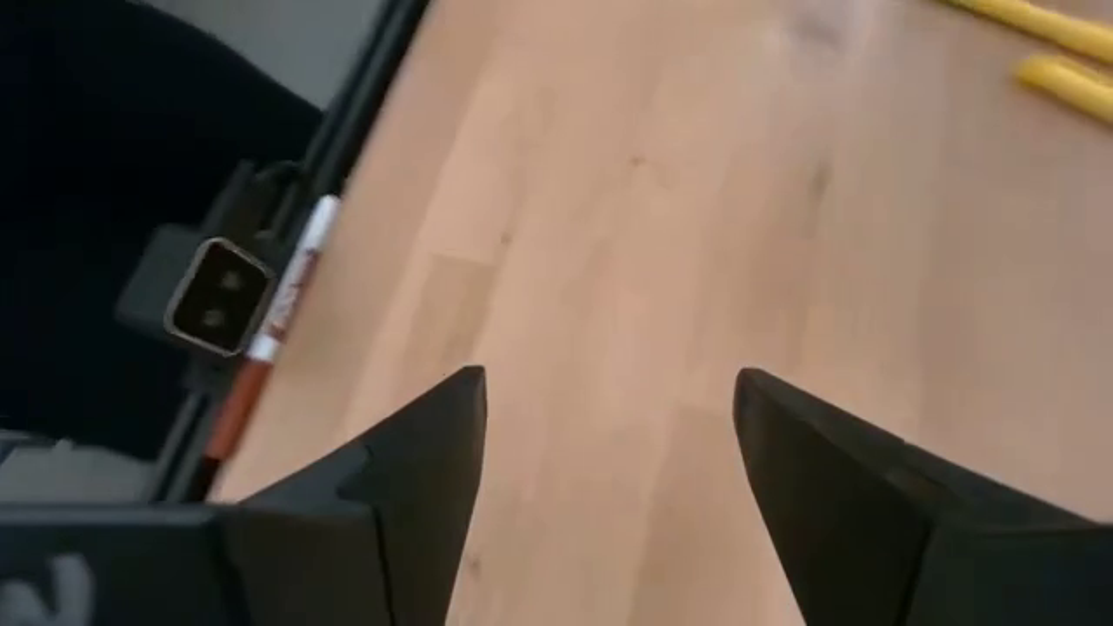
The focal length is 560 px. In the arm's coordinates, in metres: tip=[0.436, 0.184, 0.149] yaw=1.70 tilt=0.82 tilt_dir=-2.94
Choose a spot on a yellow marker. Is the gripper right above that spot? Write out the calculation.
Yellow marker: pixel (1084, 35)
Going straight down, the gripper lands at: (596, 502)
Error right in the picture ≈ 0.237 m
Error up in the picture ≈ 0.203 m
Picture right, in the arm's axes = (cos(yaw), sin(yaw)) = (cos(1.70), sin(1.70)) = (-0.129, 0.992)
Picture up, in the arm's axes = (-sin(yaw), cos(yaw)) = (-0.992, -0.129)
Move = error right × picture right + error up × picture up = 0.237 × (-0.129, 0.992) + 0.203 × (-0.992, -0.129) = (-0.232, 0.209) m
Target = tip + move = (0.436, 0.184) + (-0.232, 0.209) = (0.204, 0.393) m
Distance to move = √((-0.232)² + 0.209²) = 0.312 m
Lined up (within 0.02 m)? 0.312 ≥ 0.02, so no
